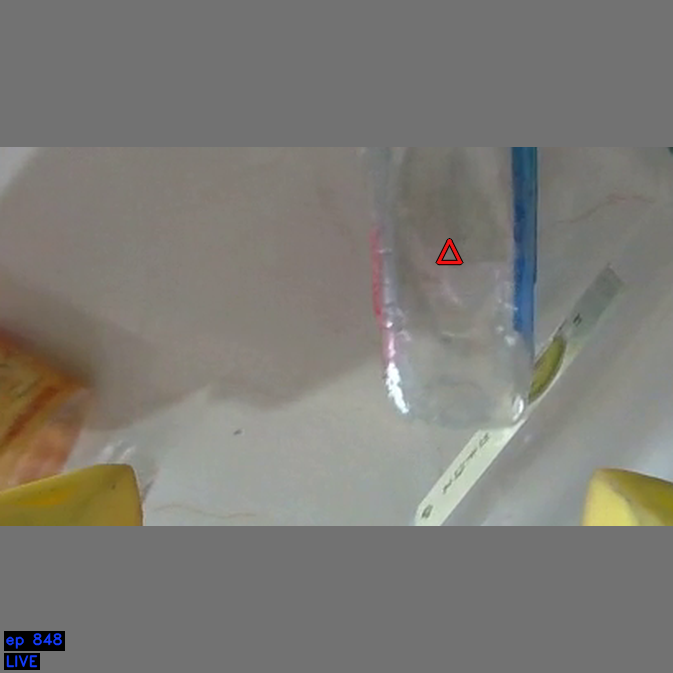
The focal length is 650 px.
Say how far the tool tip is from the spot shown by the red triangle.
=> 12 cm
